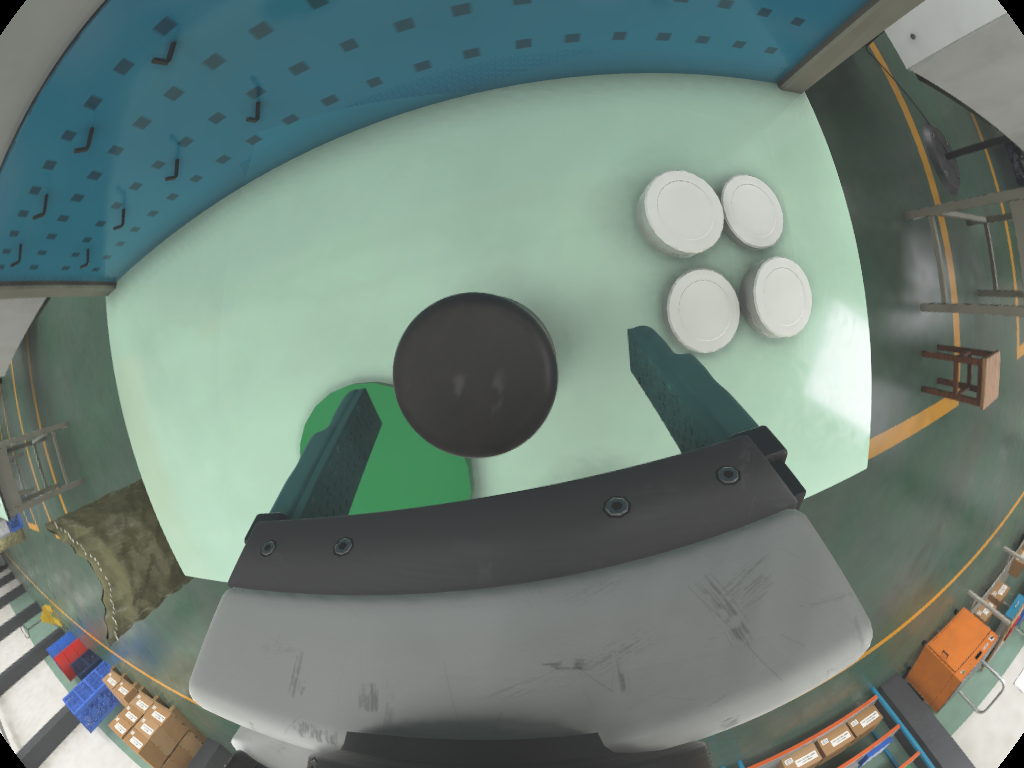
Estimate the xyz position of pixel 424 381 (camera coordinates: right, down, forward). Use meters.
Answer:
(-0.026, -0.001, 0.109)

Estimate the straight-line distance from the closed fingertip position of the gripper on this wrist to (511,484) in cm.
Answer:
19.3

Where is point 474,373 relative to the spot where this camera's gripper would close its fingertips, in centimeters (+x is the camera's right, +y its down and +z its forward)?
(-0.5, -0.1, -4.5)

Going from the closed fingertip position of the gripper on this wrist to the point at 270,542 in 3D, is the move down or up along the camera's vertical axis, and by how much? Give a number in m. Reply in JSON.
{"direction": "down", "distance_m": 0.036}

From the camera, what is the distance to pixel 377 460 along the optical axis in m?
0.315

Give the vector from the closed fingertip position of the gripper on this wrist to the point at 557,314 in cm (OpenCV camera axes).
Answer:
(4.3, -5.4, 14.6)

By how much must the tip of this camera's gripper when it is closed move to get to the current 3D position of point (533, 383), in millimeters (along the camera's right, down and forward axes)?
(12, 2, -45)

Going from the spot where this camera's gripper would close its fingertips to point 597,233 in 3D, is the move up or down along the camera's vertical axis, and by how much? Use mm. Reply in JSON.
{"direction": "up", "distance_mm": 122}

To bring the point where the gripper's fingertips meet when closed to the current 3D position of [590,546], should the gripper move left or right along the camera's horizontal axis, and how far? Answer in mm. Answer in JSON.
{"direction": "right", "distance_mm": 18}

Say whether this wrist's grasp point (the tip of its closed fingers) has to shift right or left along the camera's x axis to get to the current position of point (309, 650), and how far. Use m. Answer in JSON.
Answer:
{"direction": "left", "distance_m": 0.025}

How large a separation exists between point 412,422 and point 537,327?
48 mm

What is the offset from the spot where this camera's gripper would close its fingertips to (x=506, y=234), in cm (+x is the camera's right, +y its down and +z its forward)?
(0.2, -12.0, 13.7)

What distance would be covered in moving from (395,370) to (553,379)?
48mm

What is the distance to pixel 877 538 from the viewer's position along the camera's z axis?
3.808ft

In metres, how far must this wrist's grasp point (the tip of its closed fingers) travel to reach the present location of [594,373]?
0.169

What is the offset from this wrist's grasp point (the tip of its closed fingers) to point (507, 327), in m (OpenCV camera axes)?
(0.005, -0.014, -0.047)

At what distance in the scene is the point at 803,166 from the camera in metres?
0.260

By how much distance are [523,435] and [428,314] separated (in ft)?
0.150

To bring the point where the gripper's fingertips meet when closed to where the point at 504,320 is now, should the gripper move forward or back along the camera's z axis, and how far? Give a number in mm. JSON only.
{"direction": "back", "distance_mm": 48}

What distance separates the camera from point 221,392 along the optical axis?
32.4 centimetres
